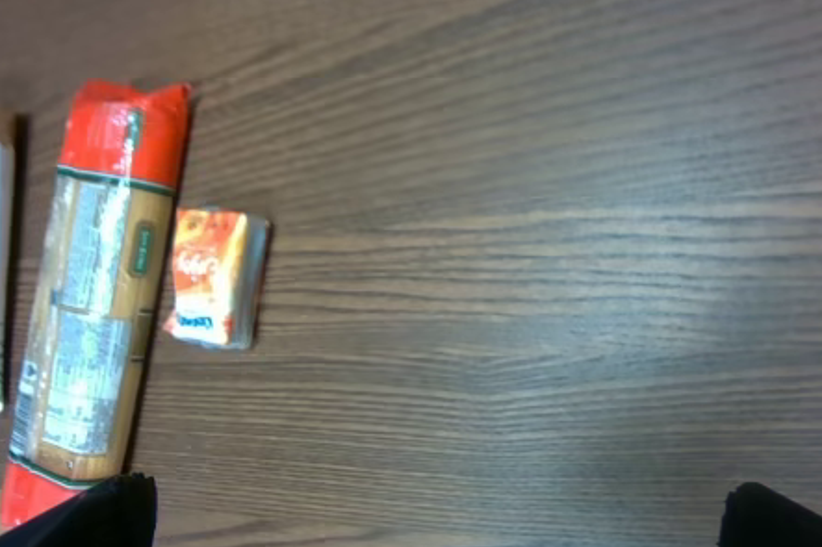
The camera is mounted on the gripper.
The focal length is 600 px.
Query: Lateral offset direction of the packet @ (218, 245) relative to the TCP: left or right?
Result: left
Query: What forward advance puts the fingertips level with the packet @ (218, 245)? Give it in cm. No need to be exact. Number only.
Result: 24
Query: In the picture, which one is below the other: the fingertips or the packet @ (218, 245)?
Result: the fingertips
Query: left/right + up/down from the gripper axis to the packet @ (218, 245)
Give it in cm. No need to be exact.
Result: left by 12, down by 4
